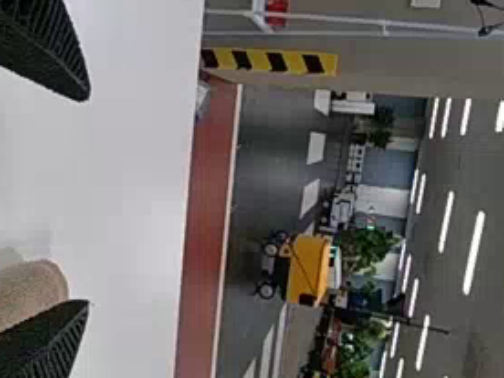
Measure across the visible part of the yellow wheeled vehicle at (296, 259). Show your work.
Actual size ≈ 72.9 cm
Endpoints: (290, 301), (300, 236)
Size in pixels = √((300 − 290)² + (301 − 236)²) = 66 px
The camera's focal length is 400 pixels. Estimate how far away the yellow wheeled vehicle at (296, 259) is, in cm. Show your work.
Depth = focal length × actual size ÷ size in pixels = 400 × 72.9 ÷ 66 = 441.8 cm
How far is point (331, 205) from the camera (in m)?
9.914
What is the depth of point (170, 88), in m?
0.450
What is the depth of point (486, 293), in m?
5.080
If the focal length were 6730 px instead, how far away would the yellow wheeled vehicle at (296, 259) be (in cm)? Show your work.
Depth = focal length × actual size ÷ size in pixels = 6730 × 72.9 ÷ 66 = 7433.6 cm
